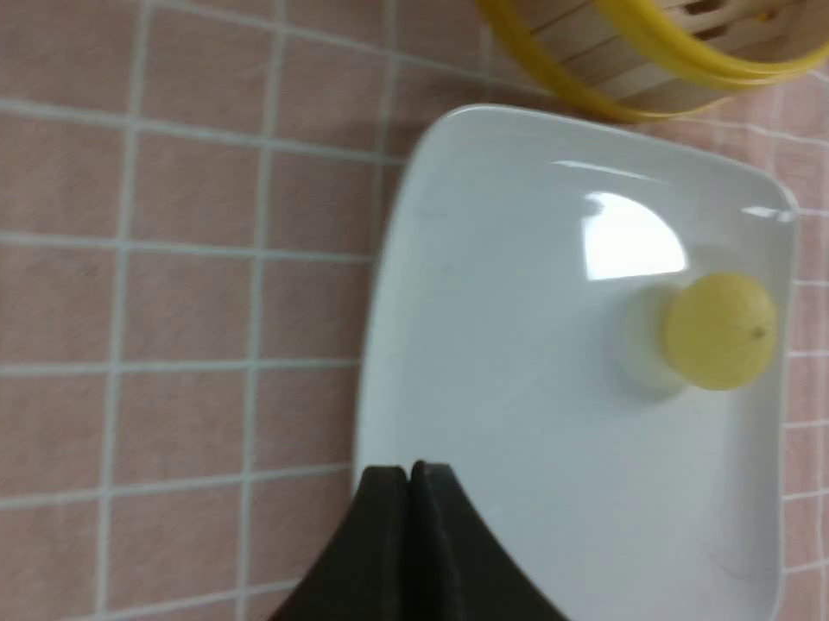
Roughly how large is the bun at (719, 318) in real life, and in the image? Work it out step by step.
Real span ≈ 5.3 cm
Edges: (710, 389), (726, 273)
Span in the image = √((726 − 710)² + (389 − 273)²) = 117 px
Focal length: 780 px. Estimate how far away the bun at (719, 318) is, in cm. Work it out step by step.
Distance = focal length × real span / span in the image = 780 × 5.3 / 117 = 35.3 cm
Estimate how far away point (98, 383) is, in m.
0.257
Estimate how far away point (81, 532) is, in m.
0.253
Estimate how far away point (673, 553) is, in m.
0.368
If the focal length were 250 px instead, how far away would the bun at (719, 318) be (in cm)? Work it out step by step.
Distance = focal length × real span / span in the image = 250 × 5.3 / 117 = 11.3 cm
